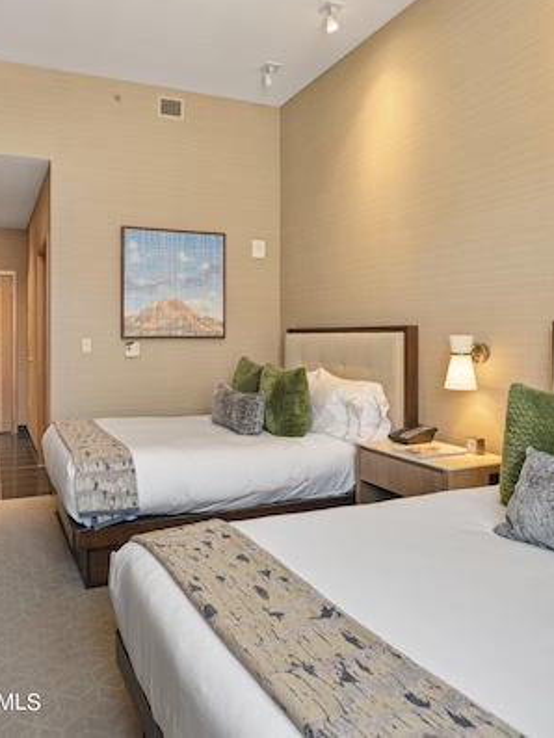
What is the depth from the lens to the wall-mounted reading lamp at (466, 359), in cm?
302.9
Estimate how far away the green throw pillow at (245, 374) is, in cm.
413.7
